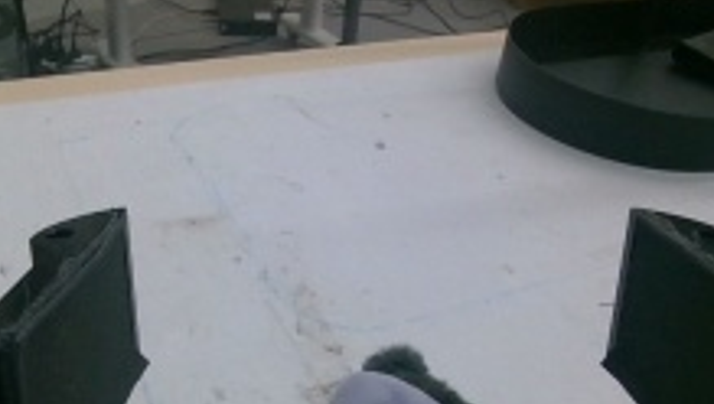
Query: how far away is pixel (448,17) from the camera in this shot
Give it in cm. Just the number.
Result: 246.1
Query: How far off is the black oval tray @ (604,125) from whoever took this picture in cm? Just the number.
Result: 35.5
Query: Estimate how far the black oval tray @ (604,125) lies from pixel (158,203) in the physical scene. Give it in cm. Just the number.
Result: 21.6
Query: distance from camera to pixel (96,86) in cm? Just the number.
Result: 39.1
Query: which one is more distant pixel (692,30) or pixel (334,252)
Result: pixel (692,30)
